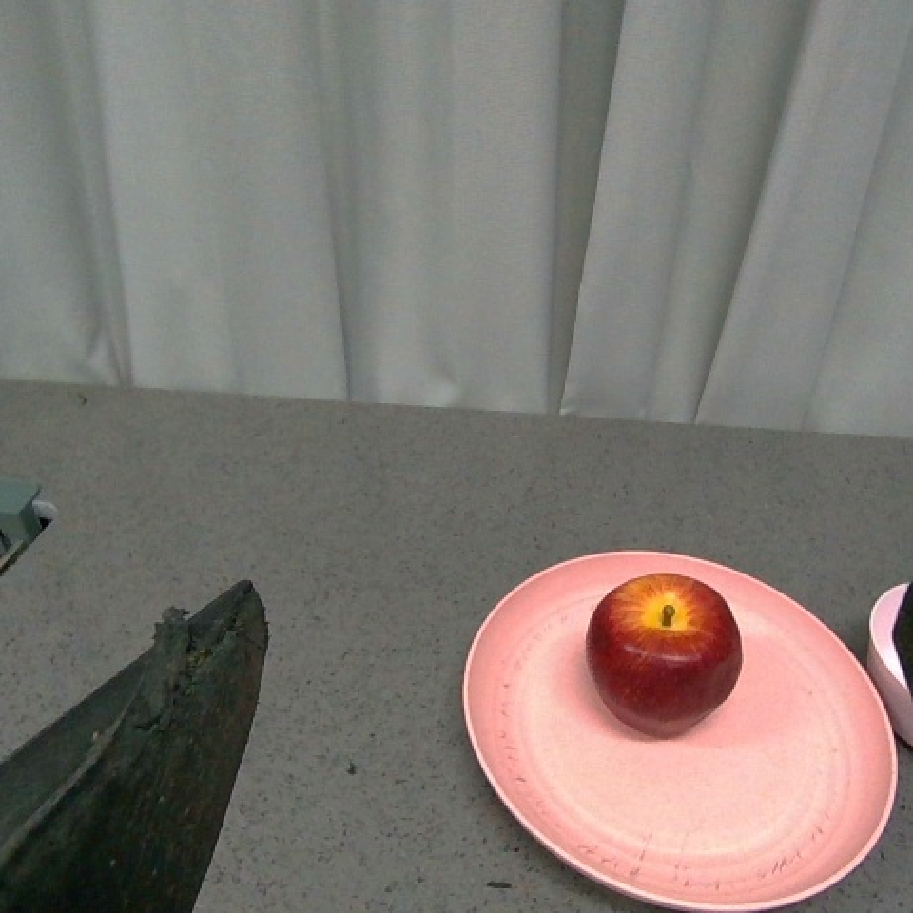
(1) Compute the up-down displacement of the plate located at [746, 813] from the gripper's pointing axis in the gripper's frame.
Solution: down by 0.268 metres
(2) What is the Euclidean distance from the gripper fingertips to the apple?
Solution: 0.290 metres
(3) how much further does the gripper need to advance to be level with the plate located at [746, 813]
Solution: 0.159 metres
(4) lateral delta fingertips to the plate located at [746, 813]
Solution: right by 0.111 metres
